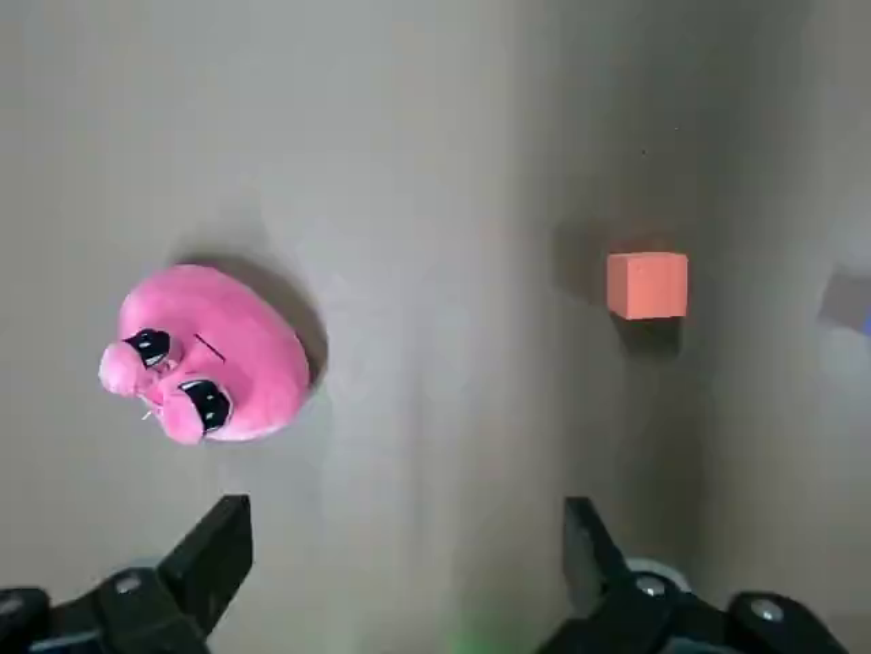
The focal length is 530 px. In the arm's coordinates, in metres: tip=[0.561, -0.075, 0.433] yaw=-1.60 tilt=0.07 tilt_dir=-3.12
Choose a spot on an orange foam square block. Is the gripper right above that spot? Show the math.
Orange foam square block: at (645, 279)
Going straight down, the gripper lands at: (435, 302)
Offset right in the image ≈ 0.208 m
Offset up in the image ≈ 0.029 m
Image right, in the arm's axes = (cos(yaw), sin(yaw)) = (cos(-1.60), sin(-1.60)) = (-0.029, -1.000)
Image up, in the arm's axes = (-sin(yaw), cos(yaw)) = (1.000, -0.029)
Move = offset right × image right + offset up × image up = 0.208 × (-0.029, -1.000) + 0.029 × (1.000, -0.029) = (0.023, -0.209) m
New position = tip + move = (0.561, -0.075) + (0.023, -0.209) = (0.584, -0.284) m
Length of the move = √(0.023² + (-0.209)²) = 0.210 m
Lined up (within 0.02 m)? 0.210 ≥ 0.02, so no
